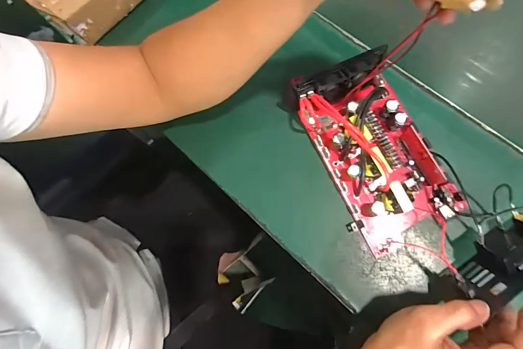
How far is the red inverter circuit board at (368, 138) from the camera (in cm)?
34.6
